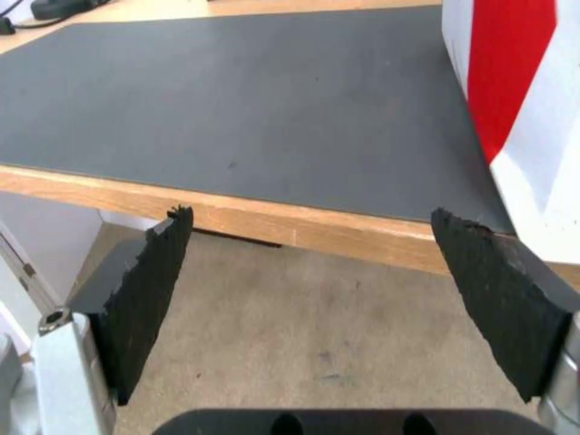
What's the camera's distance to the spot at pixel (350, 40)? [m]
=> Roughly 0.403 m from the viewpoint.
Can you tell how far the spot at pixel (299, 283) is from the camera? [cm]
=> Approximately 114.0 cm.
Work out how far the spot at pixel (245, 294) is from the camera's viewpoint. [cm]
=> It's roughly 113.3 cm from the lens.
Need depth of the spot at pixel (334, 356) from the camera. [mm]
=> Maybe 956 mm.
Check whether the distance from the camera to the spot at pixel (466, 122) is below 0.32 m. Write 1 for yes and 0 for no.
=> 1
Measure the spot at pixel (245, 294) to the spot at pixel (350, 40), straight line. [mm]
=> About 876 mm, straight-line.
